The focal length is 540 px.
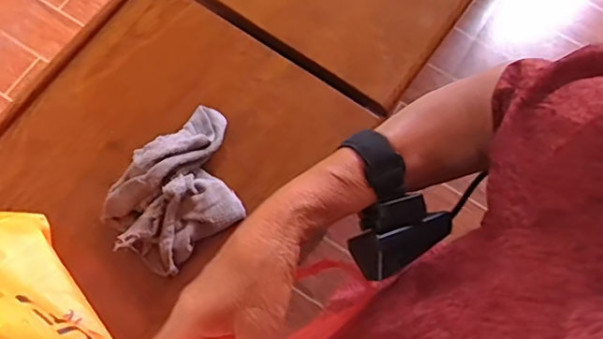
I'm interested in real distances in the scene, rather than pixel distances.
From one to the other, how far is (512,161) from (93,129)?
0.515 metres

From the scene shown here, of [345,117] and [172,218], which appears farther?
[345,117]

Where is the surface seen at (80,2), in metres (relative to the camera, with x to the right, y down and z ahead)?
(-0.582, -0.441, 1.413)

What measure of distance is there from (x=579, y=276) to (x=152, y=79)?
0.556 metres

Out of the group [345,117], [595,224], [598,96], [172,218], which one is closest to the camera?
[595,224]

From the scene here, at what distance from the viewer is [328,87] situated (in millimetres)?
669

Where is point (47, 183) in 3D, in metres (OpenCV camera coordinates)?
(-0.303, 0.016, 0.637)

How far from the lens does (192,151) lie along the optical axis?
60.8 centimetres

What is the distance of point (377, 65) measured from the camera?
0.671 m

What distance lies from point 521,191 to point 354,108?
0.365 metres

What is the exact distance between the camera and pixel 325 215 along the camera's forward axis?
1.094ft

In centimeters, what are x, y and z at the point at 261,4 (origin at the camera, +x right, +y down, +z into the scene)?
(-5.2, -21.5, 69.7)

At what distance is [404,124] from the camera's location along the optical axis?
356 mm

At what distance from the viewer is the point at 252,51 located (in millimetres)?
682

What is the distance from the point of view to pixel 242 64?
67.9 centimetres

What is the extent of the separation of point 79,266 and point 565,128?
1.757 ft

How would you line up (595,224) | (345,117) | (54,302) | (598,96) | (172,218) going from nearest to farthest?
(595,224), (598,96), (54,302), (172,218), (345,117)

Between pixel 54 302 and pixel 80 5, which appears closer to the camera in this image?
pixel 54 302

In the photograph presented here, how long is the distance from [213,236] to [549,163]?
415 millimetres

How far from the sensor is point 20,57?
1.372 meters

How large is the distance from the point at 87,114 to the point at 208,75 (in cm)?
15.6

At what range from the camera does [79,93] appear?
0.667 m

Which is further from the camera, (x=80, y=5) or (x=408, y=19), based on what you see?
(x=80, y=5)
